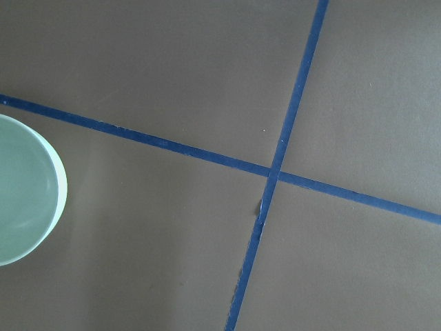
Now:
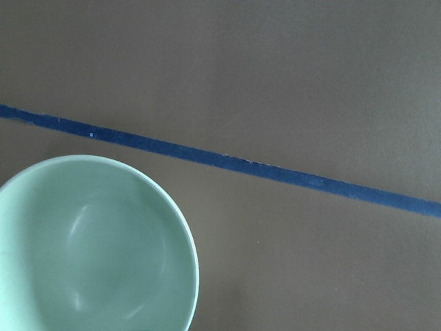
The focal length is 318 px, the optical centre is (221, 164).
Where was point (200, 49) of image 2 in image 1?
[86, 45]
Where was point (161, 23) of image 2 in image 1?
[58, 25]
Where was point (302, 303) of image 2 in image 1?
[150, 226]
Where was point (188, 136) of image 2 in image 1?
[75, 106]
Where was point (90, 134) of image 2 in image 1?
[4, 102]
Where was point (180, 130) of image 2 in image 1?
[69, 102]
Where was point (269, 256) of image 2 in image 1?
[128, 193]
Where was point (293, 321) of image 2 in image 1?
[143, 237]
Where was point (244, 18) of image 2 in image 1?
[117, 26]
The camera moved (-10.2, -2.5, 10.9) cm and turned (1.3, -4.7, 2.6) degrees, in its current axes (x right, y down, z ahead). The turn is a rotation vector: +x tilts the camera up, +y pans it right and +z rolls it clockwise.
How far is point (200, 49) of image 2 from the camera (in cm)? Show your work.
Match in image 1: (86, 45)
Lens distortion: small
Corrected for the turn = (86, 45) rotated by (-1.3, 4.7, -2.6) degrees = (112, 62)
Shift in x = 112 - 200 = -88 px
Pixels from centre = 112 - 221 = -109 px
Depth = (focal length · move right - pixels from centre · move ahead) / shift = (318 · (-10.2) - (-109) · 10.9) / (-88) = (-3243.6 - (-1188.1)) / (-88) = -2055.5 / (-88) = 23.4 cm
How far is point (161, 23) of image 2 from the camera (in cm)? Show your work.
Match in image 1: (58, 25)
Lens distortion: small
Corrected for the turn = (58, 25) rotated by (-1.3, 4.7, -2.6) degrees = (85, 45)
Shift in x = 85 - 161 = -76 px
Pixels from centre = 85 - 221 = -136 px
Depth = (focal length · move right - pixels from centre · move ahead) / shift = (318 · (-10.2) - (-136) · 10.9) / (-76) = (-3243.6 - (-1482.4)) / (-76) = -1761.2 / (-76) = 23.2 cm
